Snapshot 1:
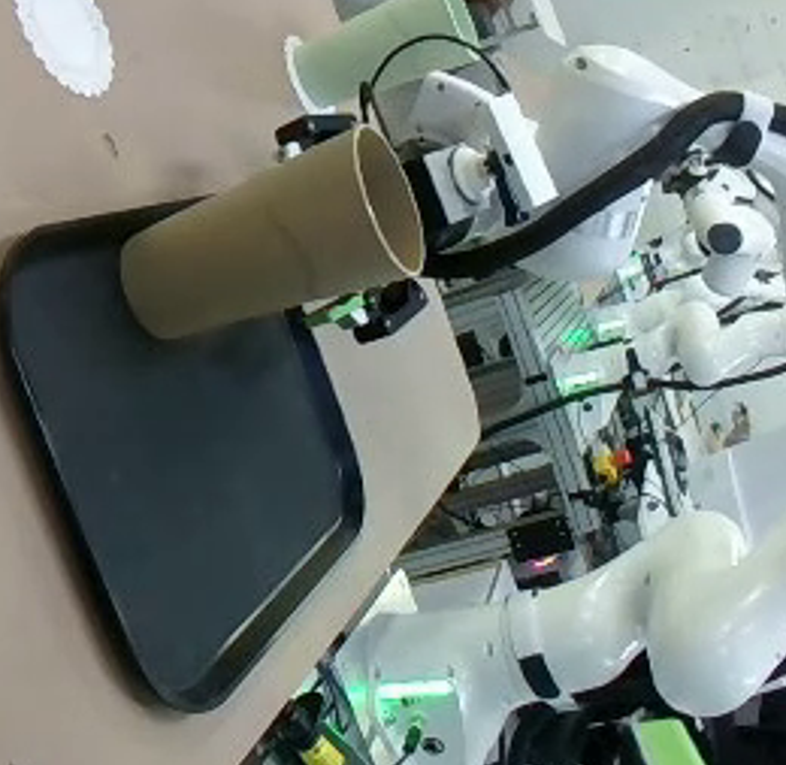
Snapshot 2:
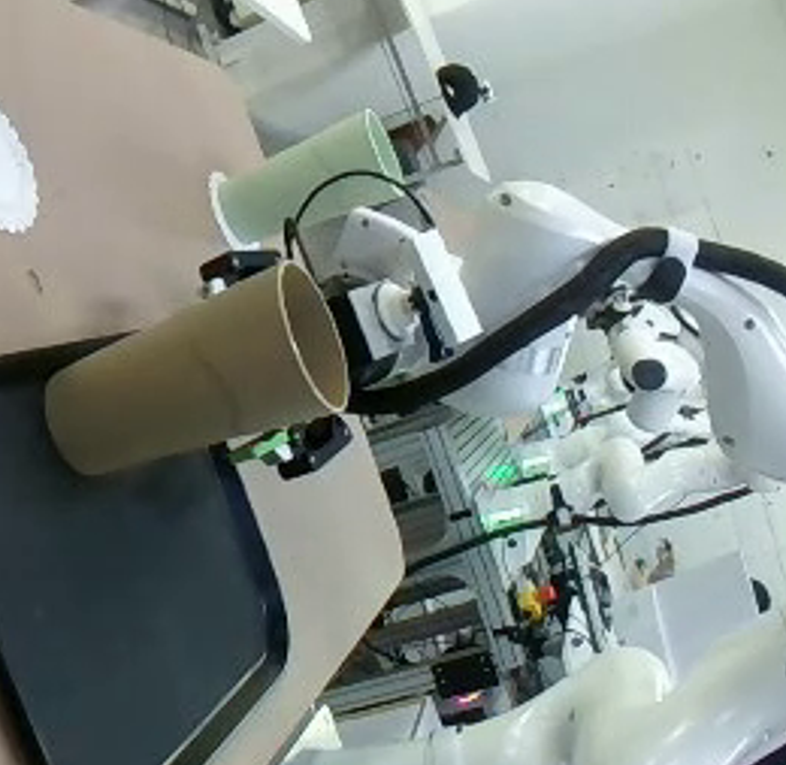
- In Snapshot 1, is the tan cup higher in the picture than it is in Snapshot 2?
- yes
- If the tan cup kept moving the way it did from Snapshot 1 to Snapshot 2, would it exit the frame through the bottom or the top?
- the bottom
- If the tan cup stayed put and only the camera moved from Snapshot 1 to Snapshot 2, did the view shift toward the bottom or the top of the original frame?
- the top
